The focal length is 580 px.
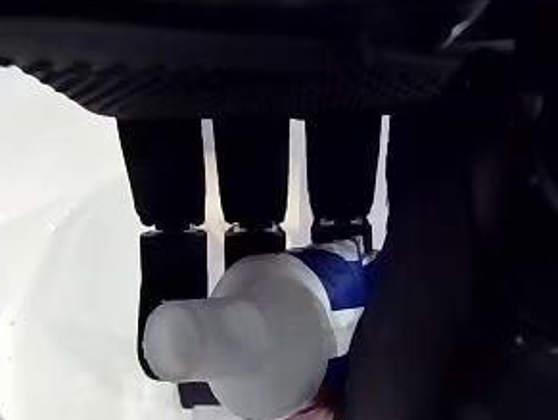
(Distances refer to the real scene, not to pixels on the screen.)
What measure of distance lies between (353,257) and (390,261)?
0.181ft

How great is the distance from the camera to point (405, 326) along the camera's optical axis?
61 mm

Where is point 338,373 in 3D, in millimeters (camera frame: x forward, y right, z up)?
(96, 10, -28)

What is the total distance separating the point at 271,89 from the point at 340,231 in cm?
6.8

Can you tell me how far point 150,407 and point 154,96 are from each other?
556 mm

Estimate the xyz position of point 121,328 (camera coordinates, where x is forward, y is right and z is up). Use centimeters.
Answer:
(57.8, -15.2, -11.7)

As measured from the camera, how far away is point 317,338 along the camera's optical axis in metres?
0.098

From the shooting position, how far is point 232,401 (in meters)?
0.101

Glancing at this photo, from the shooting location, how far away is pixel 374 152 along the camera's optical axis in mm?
121

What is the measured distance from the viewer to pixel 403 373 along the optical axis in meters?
0.061

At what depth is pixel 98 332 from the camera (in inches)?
22.59

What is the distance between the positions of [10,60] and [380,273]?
0.044 metres

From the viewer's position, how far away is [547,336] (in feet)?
0.155

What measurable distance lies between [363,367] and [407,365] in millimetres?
12

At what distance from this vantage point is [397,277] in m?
0.063

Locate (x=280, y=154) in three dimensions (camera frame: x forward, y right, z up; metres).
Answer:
(0.128, 0.001, 0.011)

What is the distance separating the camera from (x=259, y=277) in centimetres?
10.7

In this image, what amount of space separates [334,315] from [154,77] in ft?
0.171
